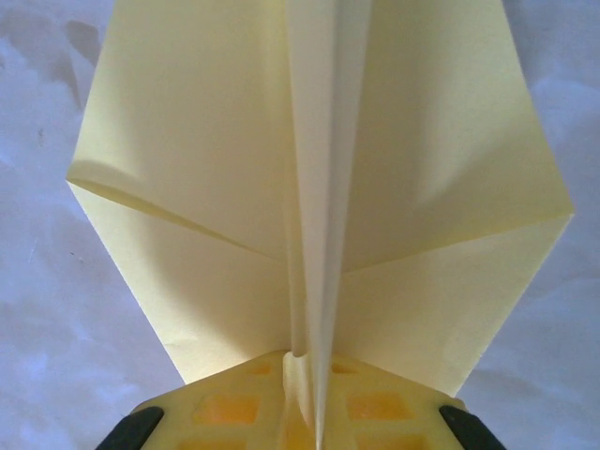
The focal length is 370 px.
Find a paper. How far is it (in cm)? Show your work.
Location: (211, 102)
Opposite edges: (79, 198), (568, 198)
Size in the image = 568 - 79 = 489 px
Physical size ≈ 11.0 cm
Distance = focal length * physical size / size in the image = 370 * 11.0 / 489 = 8.3 cm
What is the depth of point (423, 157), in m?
0.078
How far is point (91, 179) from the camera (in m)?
0.084
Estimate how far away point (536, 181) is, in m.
0.075
